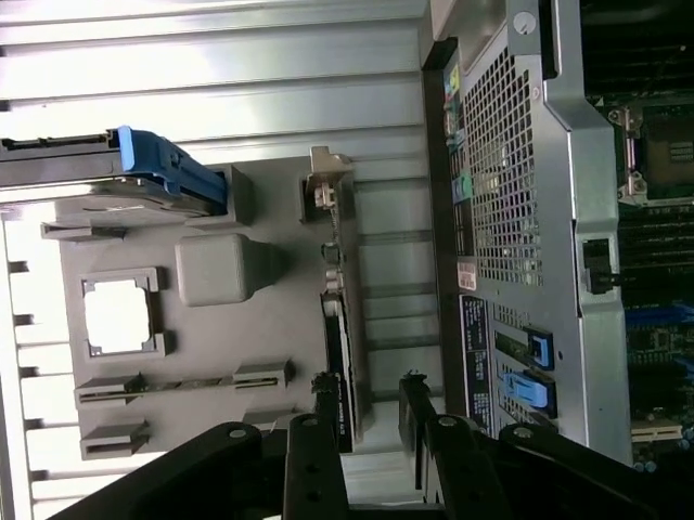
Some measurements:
Where along the depth axis is the gpu seen at 336,325, counting from the camera? Use centimeters. -> 24.1 cm.
Can you tell how far the case seen at 510,163 is from the camera? Use centimeters. -> 20.3 cm.
the depth at the spot at pixel 486,410? Use centimeters. -> 30.8 cm.
whether the spot at pixel 586,126 is farther from the viewer than the spot at pixel 444,321 -> Nope.
From the camera, how far is the spot at pixel 583,362? Use centimeters. -> 15.4 cm.
